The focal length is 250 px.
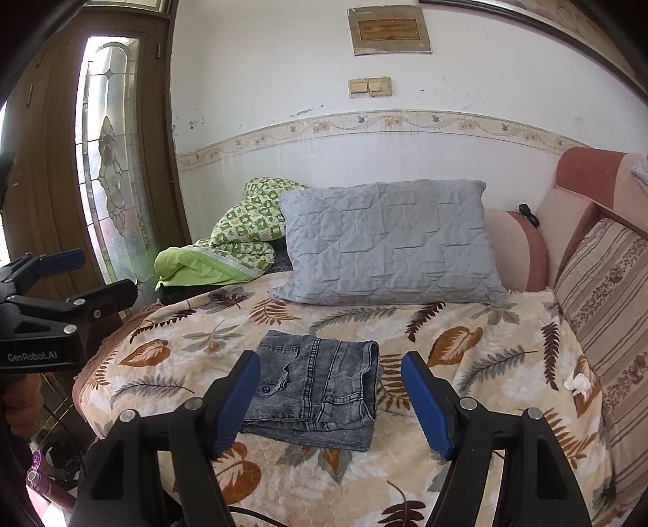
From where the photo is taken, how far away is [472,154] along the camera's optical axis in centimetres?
76.9

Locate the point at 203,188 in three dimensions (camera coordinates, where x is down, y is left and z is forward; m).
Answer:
(-0.548, 0.702, 1.197)

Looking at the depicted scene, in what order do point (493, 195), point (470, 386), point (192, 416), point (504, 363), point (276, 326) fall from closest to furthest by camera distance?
point (192, 416)
point (470, 386)
point (504, 363)
point (276, 326)
point (493, 195)

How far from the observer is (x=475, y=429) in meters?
0.064

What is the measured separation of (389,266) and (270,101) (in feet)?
3.072

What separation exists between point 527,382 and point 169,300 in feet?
3.271

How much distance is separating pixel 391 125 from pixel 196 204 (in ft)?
3.681

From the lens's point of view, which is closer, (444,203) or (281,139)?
(444,203)

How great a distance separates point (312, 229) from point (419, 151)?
561mm

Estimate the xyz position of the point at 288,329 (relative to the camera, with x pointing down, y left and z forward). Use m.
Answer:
(0.106, 0.099, 0.601)

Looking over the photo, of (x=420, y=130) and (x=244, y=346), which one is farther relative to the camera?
(x=420, y=130)

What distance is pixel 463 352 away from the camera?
1.551 ft

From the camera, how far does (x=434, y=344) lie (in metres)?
0.508

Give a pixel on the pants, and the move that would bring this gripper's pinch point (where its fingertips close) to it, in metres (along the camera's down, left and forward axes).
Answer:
(319,389), offset (0.133, 0.015, 0.257)

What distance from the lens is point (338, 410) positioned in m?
0.343

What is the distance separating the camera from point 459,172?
82.1cm

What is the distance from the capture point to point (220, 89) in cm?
89.2

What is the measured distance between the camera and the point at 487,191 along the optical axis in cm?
81.7
